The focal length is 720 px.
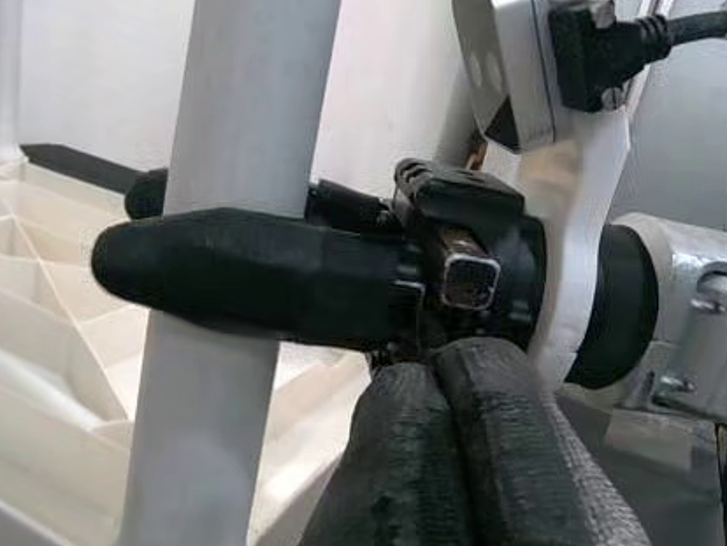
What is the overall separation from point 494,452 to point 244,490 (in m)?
0.121

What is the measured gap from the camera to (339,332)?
0.497 ft

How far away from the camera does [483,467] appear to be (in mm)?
64

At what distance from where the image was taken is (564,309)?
169 mm

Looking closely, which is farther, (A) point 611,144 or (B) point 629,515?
(A) point 611,144

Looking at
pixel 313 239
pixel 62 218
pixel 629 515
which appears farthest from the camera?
pixel 62 218

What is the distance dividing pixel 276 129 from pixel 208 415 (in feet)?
0.208

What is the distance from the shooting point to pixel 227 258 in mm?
141

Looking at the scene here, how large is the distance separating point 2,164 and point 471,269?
41.0 centimetres

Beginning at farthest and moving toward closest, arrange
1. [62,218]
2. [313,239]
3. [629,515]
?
[62,218] > [313,239] > [629,515]

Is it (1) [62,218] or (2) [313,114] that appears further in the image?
(1) [62,218]

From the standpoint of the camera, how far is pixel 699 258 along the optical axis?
0.190 meters

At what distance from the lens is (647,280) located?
191mm

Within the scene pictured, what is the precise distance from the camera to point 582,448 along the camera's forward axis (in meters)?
0.067

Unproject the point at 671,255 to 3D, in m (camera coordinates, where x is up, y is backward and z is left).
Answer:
(0.005, -0.189, -0.082)

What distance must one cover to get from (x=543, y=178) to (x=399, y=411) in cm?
12.2

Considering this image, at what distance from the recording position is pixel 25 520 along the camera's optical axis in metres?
0.196

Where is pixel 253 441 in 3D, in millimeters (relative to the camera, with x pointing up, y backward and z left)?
(-39, -168, 25)

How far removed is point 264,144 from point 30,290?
0.237m

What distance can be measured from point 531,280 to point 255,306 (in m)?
0.067

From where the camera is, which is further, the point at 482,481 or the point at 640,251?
the point at 640,251

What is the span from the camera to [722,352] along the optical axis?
0.644 feet

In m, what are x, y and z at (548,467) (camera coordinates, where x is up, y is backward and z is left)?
(-0.017, -0.062, -0.016)
